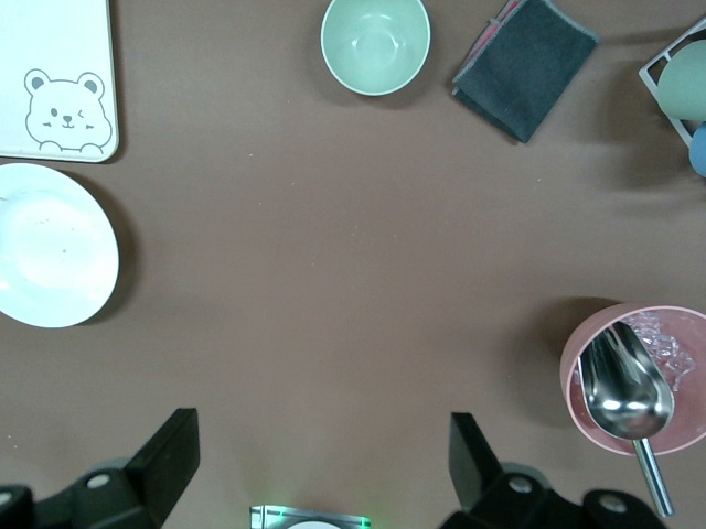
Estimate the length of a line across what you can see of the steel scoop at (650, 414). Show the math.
Actual size ~ 8.1 cm
Edges: (615, 436), (673, 400)
Size in the image = sqrt((673 - 615)**2 + (436 - 400)**2) = 68 px
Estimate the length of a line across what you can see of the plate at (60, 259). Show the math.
Actual size ~ 21.6 cm
Edges: (59, 172), (59, 326)
Size in the image = 326 - 172 = 154 px
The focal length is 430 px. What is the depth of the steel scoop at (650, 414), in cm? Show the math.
Distance from the camera = focal length * actual size / size in the image = 430 * 8.1 / 68 = 51.2 cm
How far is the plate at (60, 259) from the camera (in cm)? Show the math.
Distance from the camera = focal length * actual size / size in the image = 430 * 21.6 / 154 = 60.3 cm
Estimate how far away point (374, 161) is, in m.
0.550
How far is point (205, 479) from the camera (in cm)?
68.2
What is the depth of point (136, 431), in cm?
66.9
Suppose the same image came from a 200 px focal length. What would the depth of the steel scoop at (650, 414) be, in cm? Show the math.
Distance from the camera = focal length * actual size / size in the image = 200 * 8.1 / 68 = 23.8 cm
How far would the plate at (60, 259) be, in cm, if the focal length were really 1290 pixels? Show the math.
Distance from the camera = focal length * actual size / size in the image = 1290 * 21.6 / 154 = 180.9 cm
